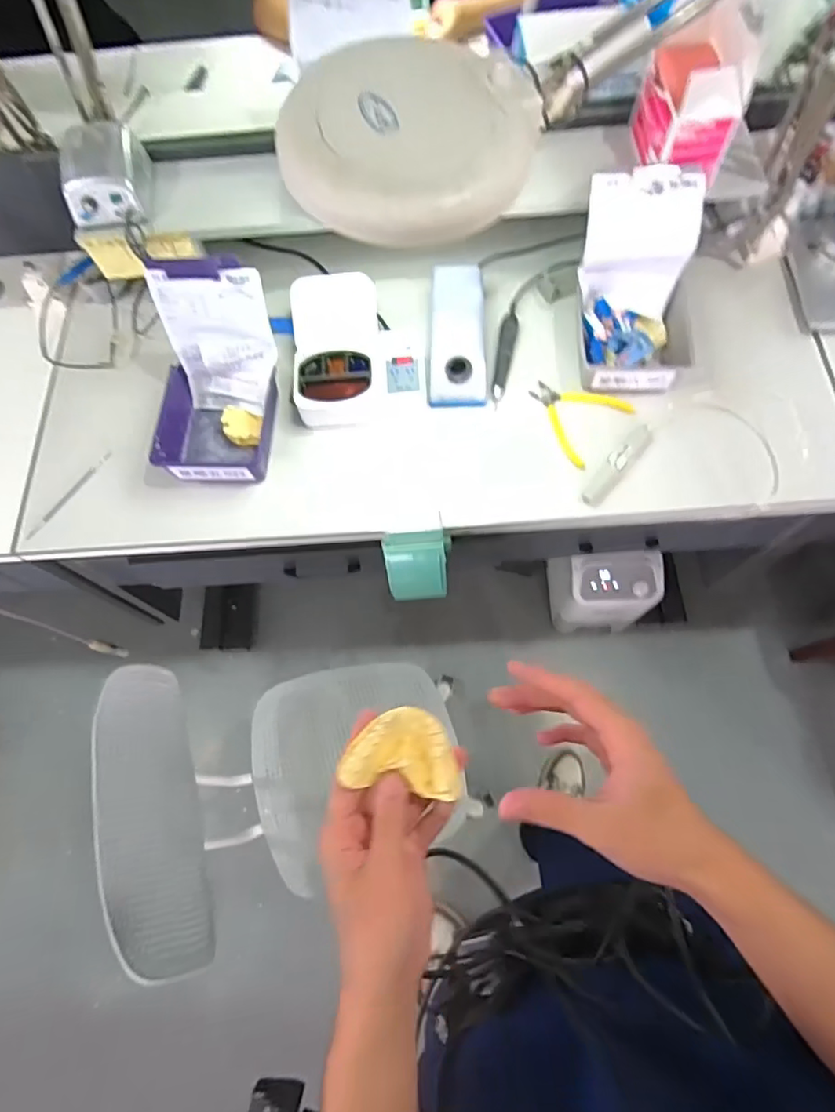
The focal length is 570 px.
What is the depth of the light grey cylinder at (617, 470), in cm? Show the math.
Edges: (649, 428), (583, 502)
Physical span across the line of sight ≈ 14.2 cm
Span in the image = sqrt((649 - 583)^2 + (502 - 428)^2) = 99 px
Distance = focal length * physical span / span in the image = 570 * 14.2 / 99 = 81.8 cm
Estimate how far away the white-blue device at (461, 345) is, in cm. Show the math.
Edges: (458, 265), (458, 407)
Physical span across the line of sight ≈ 21.7 cm
Span in the image = 407 - 265 = 142 px
Distance = focal length * physical span / span in the image = 570 * 21.7 / 142 = 87.1 cm
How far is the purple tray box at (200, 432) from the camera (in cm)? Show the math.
Edges: (156, 424), (274, 424)
Physical span across the line of sight ≈ 17.3 cm
Span in the image = 274 - 156 = 118 px
Distance = focal length * physical span / span in the image = 570 * 17.3 / 118 = 83.6 cm
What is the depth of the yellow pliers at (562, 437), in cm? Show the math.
Edges: (529, 391), (634, 412)
Physical span across the line of sight ≈ 15.7 cm
Span in the image = sqrt((634 - 529)^2 + (412 - 391)^2) = 107 px
Distance = focal length * physical span / span in the image = 570 * 15.7 / 107 = 83.6 cm
